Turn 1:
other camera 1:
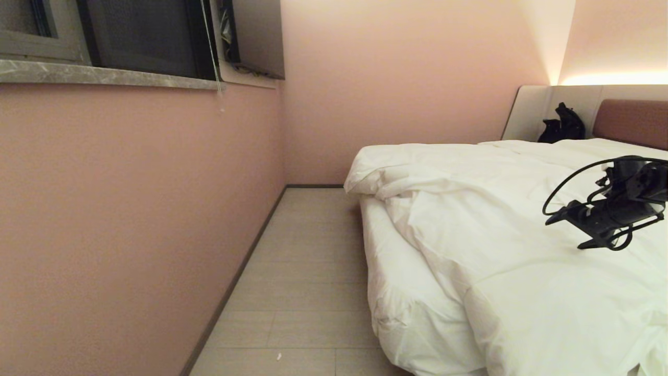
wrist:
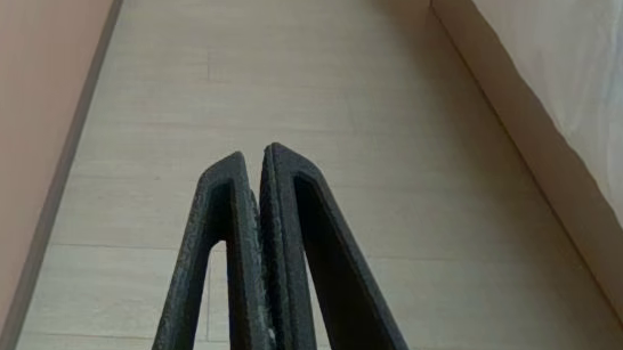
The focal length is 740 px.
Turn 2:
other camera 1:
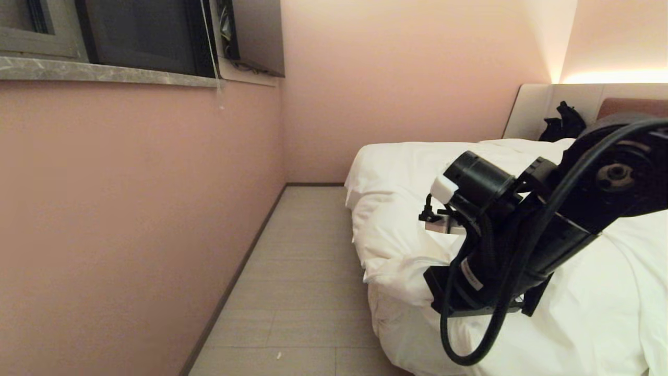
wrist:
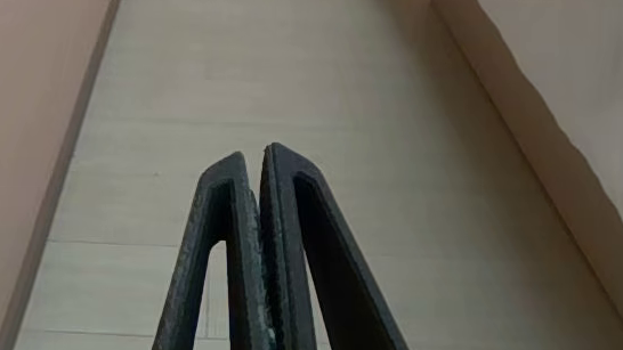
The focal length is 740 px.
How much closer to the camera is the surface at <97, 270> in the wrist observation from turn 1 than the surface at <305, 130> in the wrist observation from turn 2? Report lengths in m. 0.39
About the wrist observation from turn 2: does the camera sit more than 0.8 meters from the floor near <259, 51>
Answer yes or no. Yes.
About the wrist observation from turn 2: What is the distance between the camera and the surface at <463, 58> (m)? 1.77
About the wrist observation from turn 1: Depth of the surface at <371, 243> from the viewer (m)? 1.20
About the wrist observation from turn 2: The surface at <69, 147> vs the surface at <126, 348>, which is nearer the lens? surface at <126, 348>
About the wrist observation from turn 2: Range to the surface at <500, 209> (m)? 1.31
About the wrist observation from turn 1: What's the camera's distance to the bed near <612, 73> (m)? 0.83
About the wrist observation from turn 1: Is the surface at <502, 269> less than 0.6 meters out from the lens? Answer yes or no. No.
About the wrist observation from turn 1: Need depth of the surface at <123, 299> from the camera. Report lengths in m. 1.02
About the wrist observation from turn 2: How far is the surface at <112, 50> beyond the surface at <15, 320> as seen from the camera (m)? 0.70
